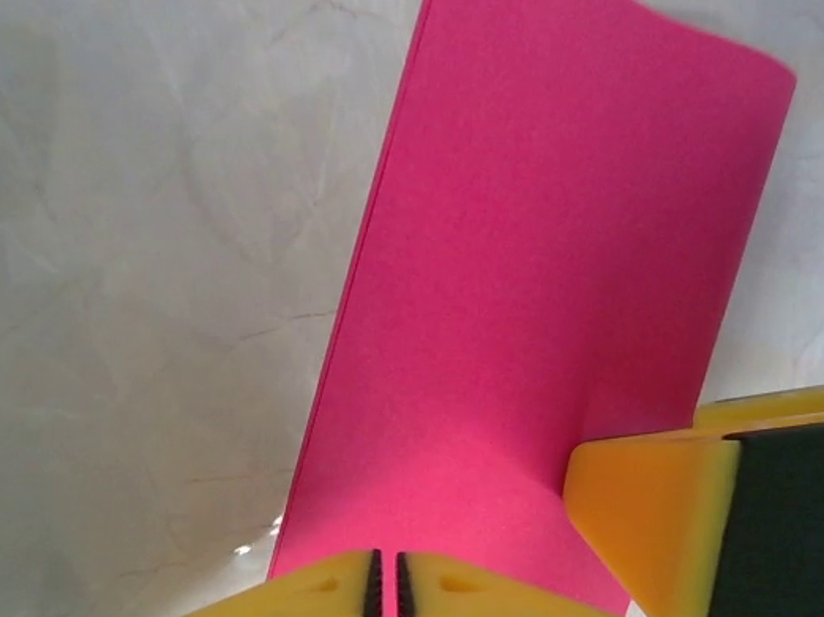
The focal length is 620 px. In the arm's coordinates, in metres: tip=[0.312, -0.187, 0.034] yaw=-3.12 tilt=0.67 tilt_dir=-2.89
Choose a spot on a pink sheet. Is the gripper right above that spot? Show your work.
Pink sheet: pixel (580, 142)
Going straight down, the gripper lands at: (328, 532)
Error right in the image ≈ 0.056 m
Error up in the image ≈ 0.063 m
Image right, in the arm's axes = (cos(yaw), sin(yaw)) = (cos(-3.12), sin(-3.12)) = (-1.000, -0.022)
Image up, in the arm's axes = (-sin(yaw), cos(yaw)) = (0.022, -1.000)
Move = error right × image right + error up × image up = 0.056 × (-1.000, -0.022) + 0.063 × (0.022, -1.000) = (-0.055, -0.064) m
New position = tip + move = (0.312, -0.187) + (-0.055, -0.064) = (0.257, -0.251) m
Length of the move = √((-0.055)² + (-0.064)²) = 0.084 m
Lined up (within 0.02 m)? 0.084 ≥ 0.02, so no
